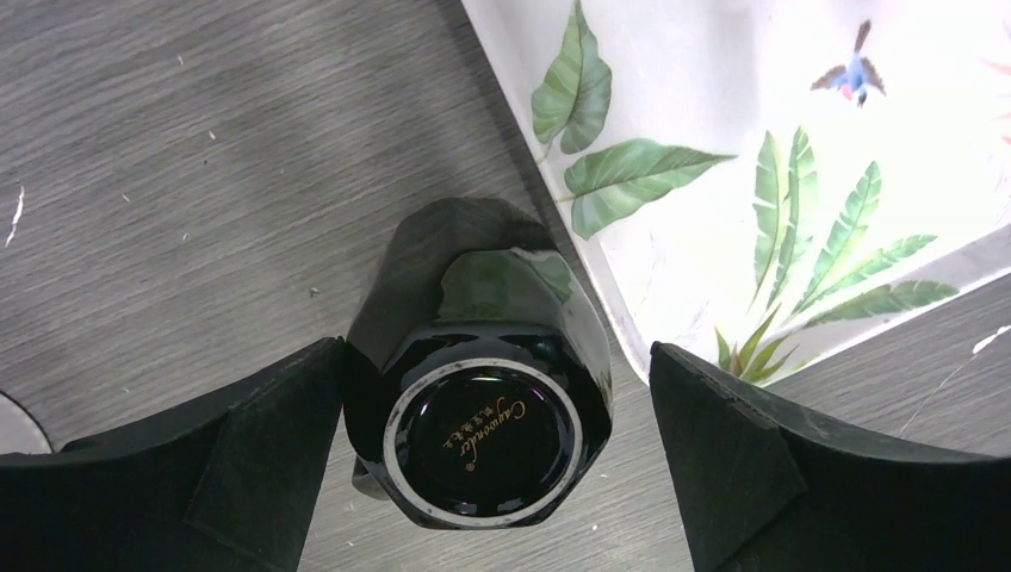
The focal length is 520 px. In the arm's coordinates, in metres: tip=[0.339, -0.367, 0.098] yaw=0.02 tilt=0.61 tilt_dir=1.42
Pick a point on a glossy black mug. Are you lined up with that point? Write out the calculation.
Glossy black mug: at (483, 417)
Going straight down, the gripper lands at: (496, 350)
Gap right in the image ≈ -0.006 m
Gap up in the image ≈ -0.002 m
Image right, in the arm's axes = (cos(yaw), sin(yaw)) = (cos(0.02), sin(0.02)) = (1.000, 0.020)
Image up, in the arm's axes = (-sin(yaw), cos(yaw)) = (-0.020, 1.000)
Move = gap right × image right + gap up × image up = -0.006 × (1.000, 0.020) + (-0.002) × (-0.020, 1.000) = (-0.006, -0.002) m
Goal = tip + move = (0.339, -0.367) + (-0.006, -0.002) = (0.333, -0.369) m
Distance to move = √((-0.006)² + (-0.002)²) = 0.006 m
Lined up (within 0.02 m)? 0.006 < 0.02, so yes
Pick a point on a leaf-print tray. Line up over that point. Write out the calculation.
Leaf-print tray: at (715, 143)
Going straight down, the gripper lands at: (496, 350)
Gap right in the image ≈ 0.096 m
Gap up in the image ≈ 0.059 m
Image right, in the arm's axes = (cos(yaw), sin(yaw)) = (cos(0.02), sin(0.02)) = (1.000, 0.020)
Image up, in the arm's axes = (-sin(yaw), cos(yaw)) = (-0.020, 1.000)
Move = gap right × image right + gap up × image up = 0.096 × (1.000, 0.020) + 0.059 × (-0.020, 1.000) = (0.095, 0.061) m
Goal = tip + move = (0.339, -0.367) + (0.095, 0.061) = (0.434, -0.306) m
Distance to move = √(0.095² + 0.061²) = 0.113 m
Lined up already (within 0.02 m)? 0.113 ≥ 0.02, so no
